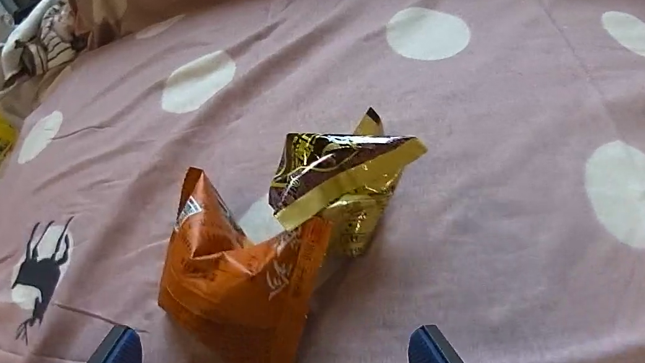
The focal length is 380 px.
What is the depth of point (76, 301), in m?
0.218
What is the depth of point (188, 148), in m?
0.254
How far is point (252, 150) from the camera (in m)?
0.241
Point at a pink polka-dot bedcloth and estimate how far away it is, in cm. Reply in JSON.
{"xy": [590, 121], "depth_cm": 17.1}
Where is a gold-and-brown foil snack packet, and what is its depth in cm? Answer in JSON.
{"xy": [340, 177], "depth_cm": 16.1}
